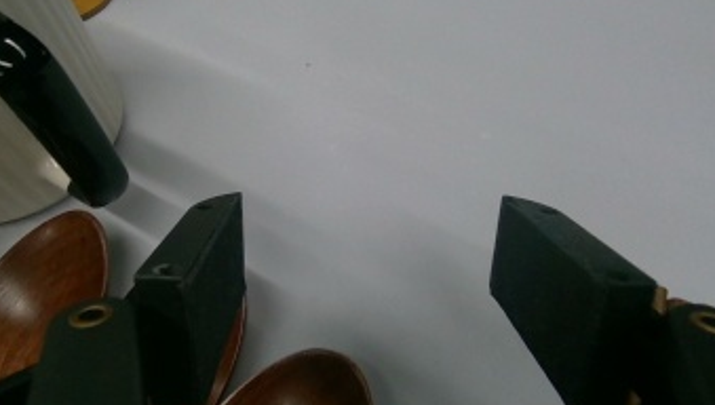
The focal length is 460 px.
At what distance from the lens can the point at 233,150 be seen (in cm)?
17.6

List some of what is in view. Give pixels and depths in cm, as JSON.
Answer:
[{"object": "glossy spoon bowls", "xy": [15, 296], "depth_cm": 13.3}]

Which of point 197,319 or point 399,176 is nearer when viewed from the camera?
point 197,319

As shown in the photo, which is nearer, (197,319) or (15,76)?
(197,319)

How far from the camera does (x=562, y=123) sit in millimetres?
184

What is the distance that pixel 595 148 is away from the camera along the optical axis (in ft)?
0.583

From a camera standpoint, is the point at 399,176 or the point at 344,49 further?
the point at 344,49

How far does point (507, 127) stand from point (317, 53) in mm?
88

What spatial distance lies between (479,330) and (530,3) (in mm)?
165

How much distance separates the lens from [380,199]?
165 millimetres

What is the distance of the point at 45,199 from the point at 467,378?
0.149 metres

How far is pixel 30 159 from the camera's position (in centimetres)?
13.6

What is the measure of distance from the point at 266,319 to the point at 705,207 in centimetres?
15.2

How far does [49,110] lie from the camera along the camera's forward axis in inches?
3.74

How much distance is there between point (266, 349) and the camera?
5.35 inches

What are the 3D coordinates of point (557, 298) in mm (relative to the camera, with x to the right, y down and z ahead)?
(31, 15, 75)

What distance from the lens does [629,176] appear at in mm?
171

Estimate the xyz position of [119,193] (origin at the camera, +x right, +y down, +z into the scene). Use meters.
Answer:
(-0.069, -0.003, 0.128)
